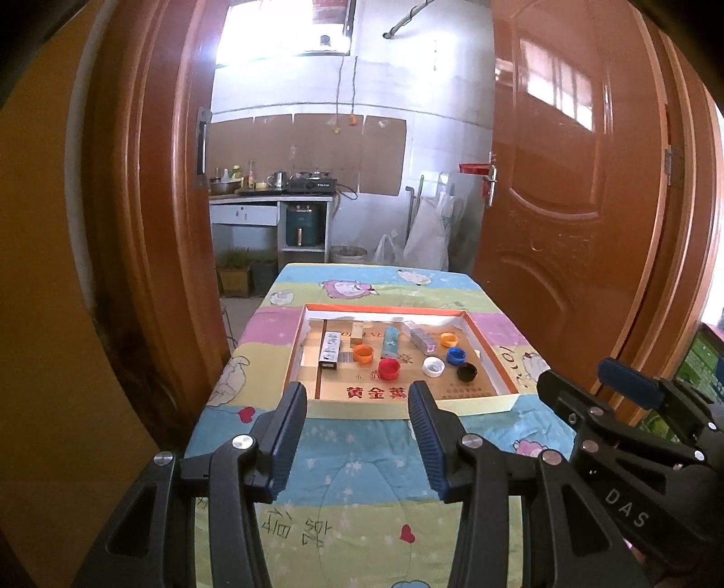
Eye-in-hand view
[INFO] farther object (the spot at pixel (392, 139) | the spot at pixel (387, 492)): the spot at pixel (392, 139)
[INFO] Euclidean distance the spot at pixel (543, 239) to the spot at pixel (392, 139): 166.2 centimeters
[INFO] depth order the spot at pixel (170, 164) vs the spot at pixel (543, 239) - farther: the spot at pixel (543, 239)
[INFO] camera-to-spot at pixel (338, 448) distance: 27.5 centimeters
